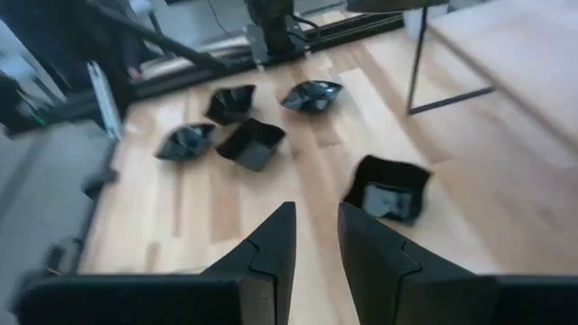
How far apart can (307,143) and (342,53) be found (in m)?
0.272

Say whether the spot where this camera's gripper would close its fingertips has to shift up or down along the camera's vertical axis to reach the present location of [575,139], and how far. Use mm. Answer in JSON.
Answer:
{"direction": "up", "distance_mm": 36}

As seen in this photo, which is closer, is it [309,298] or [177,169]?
[309,298]

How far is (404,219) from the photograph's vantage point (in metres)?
0.338

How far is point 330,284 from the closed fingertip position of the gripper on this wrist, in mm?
242

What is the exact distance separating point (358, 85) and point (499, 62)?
0.905ft

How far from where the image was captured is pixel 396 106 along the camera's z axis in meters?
0.485

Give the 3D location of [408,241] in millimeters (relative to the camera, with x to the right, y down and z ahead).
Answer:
(30, 20, 74)

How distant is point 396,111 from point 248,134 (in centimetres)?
24.5

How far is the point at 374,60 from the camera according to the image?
0.588 metres

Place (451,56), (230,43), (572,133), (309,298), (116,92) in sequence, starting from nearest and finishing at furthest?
(572,133) < (309,298) < (451,56) < (116,92) < (230,43)

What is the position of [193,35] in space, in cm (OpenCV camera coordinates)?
(-70.9, -95.9, 217.6)

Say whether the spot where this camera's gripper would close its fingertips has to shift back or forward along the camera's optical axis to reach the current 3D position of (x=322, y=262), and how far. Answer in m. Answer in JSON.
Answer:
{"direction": "forward", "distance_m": 0.229}

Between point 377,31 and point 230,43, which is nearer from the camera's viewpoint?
point 377,31

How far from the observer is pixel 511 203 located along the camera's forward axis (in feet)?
1.114

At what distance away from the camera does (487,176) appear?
368 mm

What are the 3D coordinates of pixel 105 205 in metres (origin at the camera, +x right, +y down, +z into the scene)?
(-0.293, 0.066, 0.465)

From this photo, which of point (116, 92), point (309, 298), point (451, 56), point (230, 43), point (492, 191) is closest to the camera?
point (309, 298)

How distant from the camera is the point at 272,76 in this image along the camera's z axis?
62.2cm

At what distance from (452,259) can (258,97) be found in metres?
0.425

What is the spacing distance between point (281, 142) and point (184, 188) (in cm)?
16.7

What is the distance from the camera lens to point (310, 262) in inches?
13.44

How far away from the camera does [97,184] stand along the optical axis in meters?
0.494

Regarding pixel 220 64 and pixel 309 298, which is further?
pixel 220 64

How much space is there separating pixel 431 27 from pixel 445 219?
0.759 ft

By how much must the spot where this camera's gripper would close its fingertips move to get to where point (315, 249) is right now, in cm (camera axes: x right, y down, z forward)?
(2.2, 8.4, 24.1)

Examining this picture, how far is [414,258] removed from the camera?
64mm
